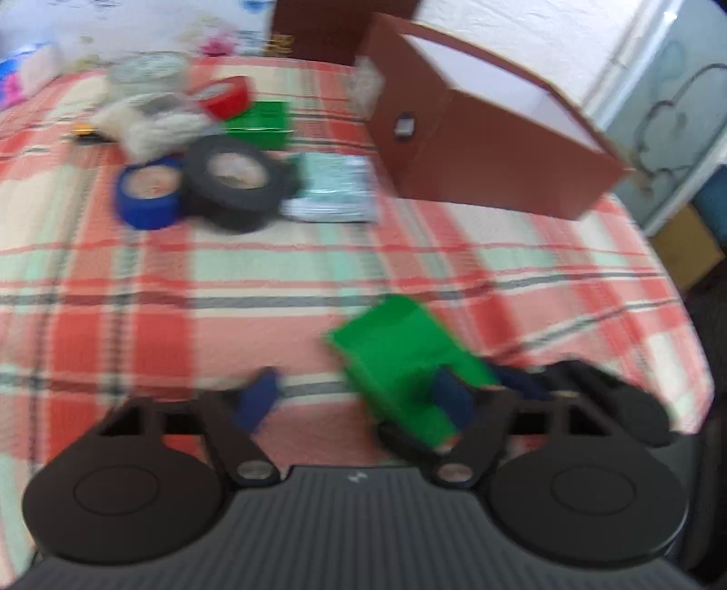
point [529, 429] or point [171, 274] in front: point [529, 429]
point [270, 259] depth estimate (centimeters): 19.6
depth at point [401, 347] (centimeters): 16.1
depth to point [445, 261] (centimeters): 23.8
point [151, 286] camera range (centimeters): 16.2
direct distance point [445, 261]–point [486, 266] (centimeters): 3.9
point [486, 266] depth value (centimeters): 24.8
